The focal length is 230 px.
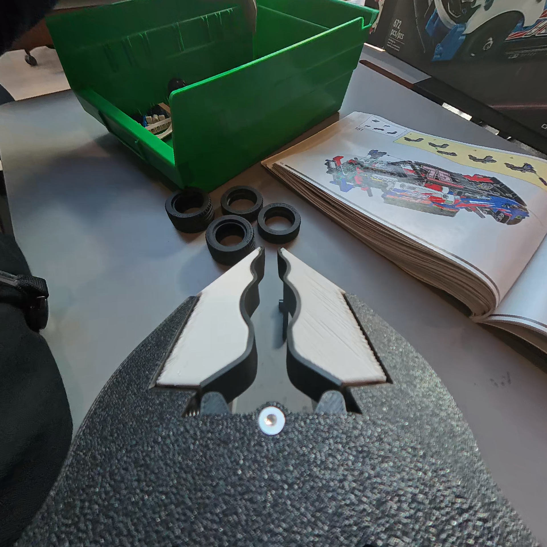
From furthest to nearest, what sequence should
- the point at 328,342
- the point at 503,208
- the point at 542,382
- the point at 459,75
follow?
the point at 459,75 > the point at 503,208 > the point at 542,382 > the point at 328,342

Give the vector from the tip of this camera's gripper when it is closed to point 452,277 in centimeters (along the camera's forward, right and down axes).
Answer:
(2.6, 14.0, 1.7)

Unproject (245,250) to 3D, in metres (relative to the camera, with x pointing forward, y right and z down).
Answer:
(0.199, -0.024, -0.020)

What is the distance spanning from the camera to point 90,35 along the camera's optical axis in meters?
0.25

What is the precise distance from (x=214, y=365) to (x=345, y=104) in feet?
1.42

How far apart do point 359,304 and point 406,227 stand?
14.0 cm

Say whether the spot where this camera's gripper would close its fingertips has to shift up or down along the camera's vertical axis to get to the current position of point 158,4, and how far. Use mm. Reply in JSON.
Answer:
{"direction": "up", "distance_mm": 305}

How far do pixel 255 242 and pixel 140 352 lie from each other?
165 mm

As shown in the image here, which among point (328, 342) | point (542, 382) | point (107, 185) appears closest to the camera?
point (328, 342)

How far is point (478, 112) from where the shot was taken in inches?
14.06

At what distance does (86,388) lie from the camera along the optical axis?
159mm

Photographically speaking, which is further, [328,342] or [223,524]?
[328,342]

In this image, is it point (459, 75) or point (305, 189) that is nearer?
point (305, 189)

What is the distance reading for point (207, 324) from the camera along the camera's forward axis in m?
0.08

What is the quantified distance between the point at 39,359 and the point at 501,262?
0.34 m

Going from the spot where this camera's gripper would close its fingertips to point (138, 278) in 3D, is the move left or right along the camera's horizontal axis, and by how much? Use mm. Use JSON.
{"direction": "left", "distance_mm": 119}

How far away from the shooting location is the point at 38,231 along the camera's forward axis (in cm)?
22.4

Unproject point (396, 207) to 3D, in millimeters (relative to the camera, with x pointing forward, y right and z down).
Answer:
(211, 113, -61)

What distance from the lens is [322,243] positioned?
226 mm

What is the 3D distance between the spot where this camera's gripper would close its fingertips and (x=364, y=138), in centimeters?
24.5

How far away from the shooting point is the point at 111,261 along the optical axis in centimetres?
20.9

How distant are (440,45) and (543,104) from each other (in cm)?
18.8

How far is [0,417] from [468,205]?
14.38 inches

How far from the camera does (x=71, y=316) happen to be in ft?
0.60

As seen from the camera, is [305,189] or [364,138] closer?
[305,189]

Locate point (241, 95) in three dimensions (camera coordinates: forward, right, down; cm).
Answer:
(19.8, -2.8, -15.3)

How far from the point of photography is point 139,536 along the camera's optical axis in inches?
1.45
